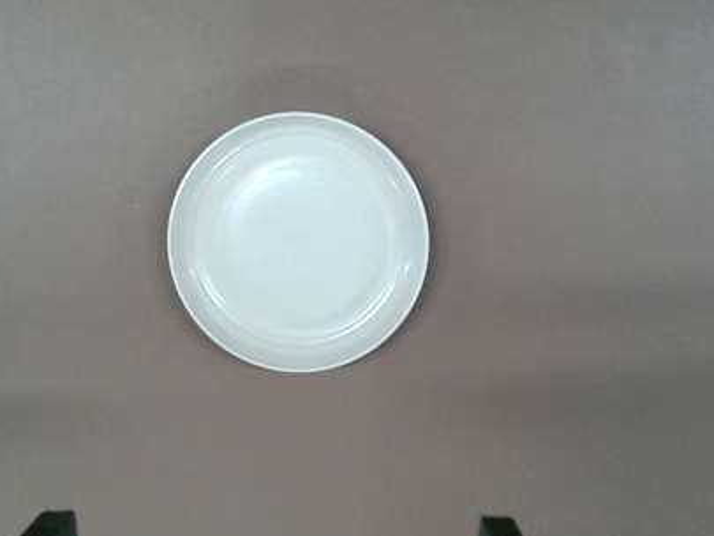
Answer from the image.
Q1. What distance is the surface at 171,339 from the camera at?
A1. 55.3 cm

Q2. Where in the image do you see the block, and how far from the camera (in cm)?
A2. I'd need a view that shows the block, and this one doesn't.

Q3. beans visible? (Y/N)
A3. N

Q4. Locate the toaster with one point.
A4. I can't find the toaster in this picture.

